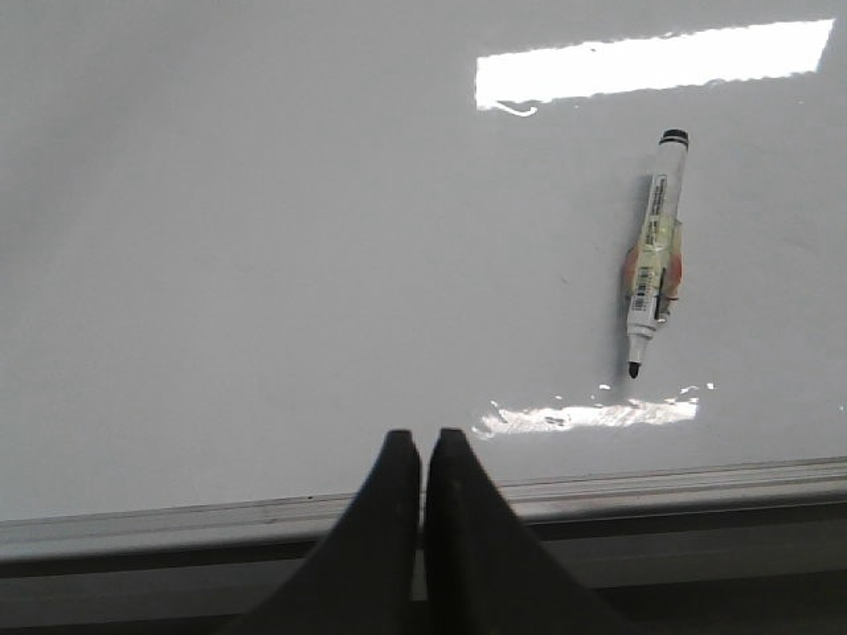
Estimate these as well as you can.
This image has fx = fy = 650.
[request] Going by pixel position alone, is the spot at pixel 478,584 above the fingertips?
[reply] no
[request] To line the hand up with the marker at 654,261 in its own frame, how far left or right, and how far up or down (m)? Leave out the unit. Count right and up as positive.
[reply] [0.122, -0.032]
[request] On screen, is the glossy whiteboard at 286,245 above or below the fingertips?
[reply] above
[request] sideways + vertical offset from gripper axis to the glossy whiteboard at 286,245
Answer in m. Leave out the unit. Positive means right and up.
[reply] [-0.074, -0.034]
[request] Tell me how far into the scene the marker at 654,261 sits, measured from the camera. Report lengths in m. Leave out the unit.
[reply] 0.339
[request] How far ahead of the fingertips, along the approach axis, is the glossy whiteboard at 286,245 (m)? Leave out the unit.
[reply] 0.260
